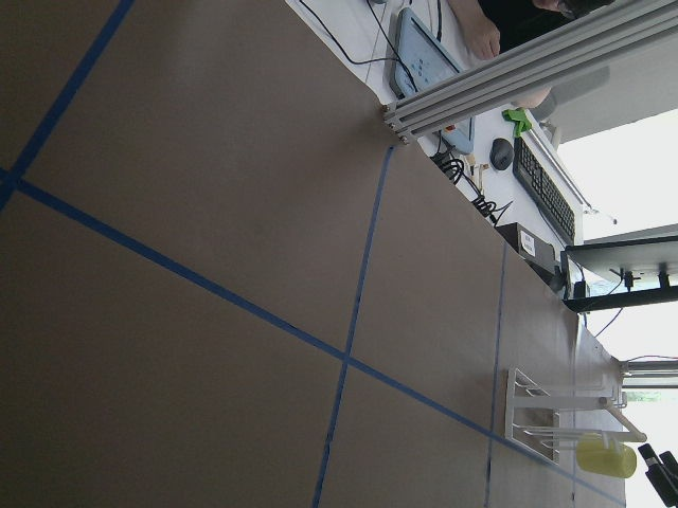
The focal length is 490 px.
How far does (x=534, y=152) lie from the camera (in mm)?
1556

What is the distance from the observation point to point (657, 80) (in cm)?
221.1

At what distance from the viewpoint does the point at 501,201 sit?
4.303 ft

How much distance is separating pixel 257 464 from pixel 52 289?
0.257 meters

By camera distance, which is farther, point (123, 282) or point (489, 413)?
point (489, 413)

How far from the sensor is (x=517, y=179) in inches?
55.87

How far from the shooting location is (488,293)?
935 mm

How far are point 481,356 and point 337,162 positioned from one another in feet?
1.465

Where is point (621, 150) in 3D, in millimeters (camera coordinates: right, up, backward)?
(1399, 527, -2440)

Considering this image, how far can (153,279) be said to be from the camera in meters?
0.447

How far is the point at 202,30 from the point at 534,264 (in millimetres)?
980

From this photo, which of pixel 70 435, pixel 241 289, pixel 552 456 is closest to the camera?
pixel 70 435

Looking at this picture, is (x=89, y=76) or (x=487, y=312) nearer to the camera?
(x=89, y=76)

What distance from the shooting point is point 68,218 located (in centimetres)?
40.2

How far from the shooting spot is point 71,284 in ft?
1.297

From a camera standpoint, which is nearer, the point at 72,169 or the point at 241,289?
the point at 72,169

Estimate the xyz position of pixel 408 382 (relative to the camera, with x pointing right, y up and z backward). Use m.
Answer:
(0.098, -0.180, -0.702)

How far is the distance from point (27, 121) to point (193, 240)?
0.553ft

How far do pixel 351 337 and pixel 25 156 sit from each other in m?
0.401

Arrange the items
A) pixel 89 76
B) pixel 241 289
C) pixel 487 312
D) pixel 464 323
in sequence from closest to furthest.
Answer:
pixel 89 76 → pixel 241 289 → pixel 464 323 → pixel 487 312

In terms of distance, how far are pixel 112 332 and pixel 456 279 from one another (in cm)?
58.9

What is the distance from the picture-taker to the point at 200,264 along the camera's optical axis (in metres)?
0.486

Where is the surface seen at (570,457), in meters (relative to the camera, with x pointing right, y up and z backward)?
(0.514, -0.448, -1.094)
